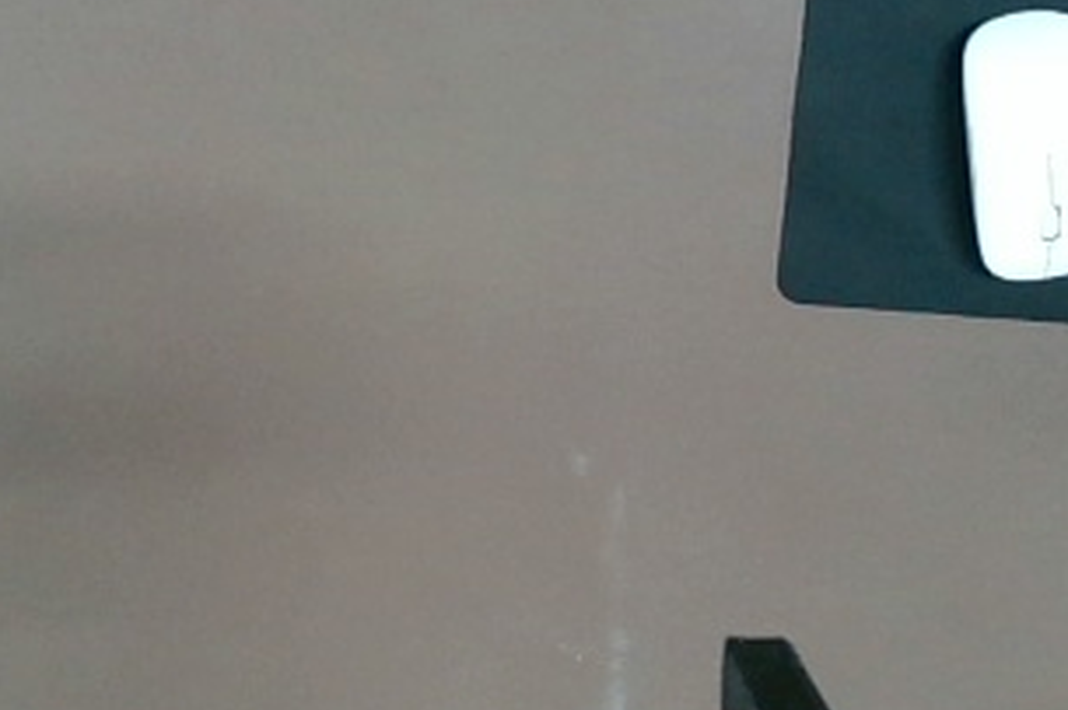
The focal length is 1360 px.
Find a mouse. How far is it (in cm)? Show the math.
Pixel: (1038, 71)
Opposite edges: (1032, 10), (1054, 279)
Size in the image = √((1054 − 1032)² + (279 − 10)²) = 270 px
Real size ≈ 11.1 cm
Depth = focal length × real size ÷ size in the image = 1360 × 11.1 ÷ 270 = 55.9 cm
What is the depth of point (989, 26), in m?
0.55
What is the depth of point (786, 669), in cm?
13.9
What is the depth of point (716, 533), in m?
0.60
